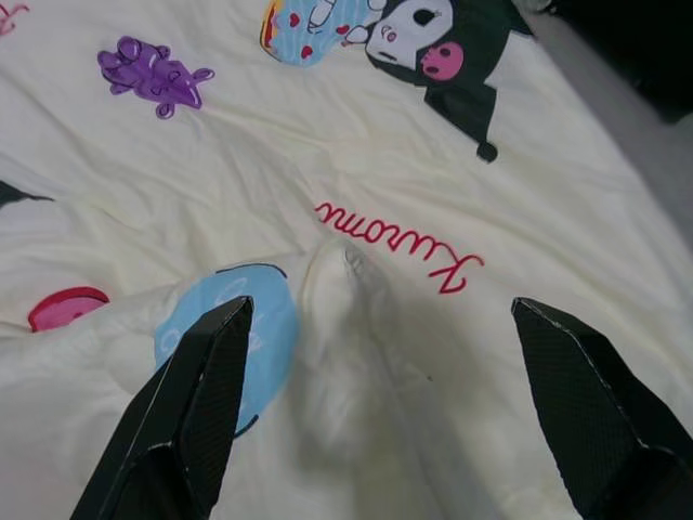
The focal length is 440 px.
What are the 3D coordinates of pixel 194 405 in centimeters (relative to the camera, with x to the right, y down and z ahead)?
(-2.6, 2.5, 7.3)

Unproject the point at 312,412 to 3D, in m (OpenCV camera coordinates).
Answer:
(-0.014, 0.063, 0.176)

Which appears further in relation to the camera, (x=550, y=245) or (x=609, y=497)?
(x=550, y=245)

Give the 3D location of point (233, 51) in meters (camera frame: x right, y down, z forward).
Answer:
(-0.125, -0.225, 0.483)

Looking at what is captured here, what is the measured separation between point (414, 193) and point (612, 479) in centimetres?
34.0

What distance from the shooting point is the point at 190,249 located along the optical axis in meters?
0.366

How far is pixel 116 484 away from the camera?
6.1 centimetres

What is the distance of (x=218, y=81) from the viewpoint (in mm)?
468

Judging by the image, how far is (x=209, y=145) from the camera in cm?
42.9

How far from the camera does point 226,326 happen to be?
0.304 ft

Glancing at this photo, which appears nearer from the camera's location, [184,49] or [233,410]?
[233,410]

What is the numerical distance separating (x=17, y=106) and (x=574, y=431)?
1.846ft

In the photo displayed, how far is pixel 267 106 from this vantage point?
459 mm

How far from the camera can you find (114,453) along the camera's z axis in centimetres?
6.5

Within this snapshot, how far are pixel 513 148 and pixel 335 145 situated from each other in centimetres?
16.9

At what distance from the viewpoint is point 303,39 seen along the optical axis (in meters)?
0.473

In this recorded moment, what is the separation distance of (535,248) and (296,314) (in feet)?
0.836

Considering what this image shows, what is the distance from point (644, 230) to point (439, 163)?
0.601 ft

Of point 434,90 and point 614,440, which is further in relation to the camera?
point 434,90

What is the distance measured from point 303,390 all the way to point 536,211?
0.289 meters

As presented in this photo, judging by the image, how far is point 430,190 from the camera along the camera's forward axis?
1.311 ft
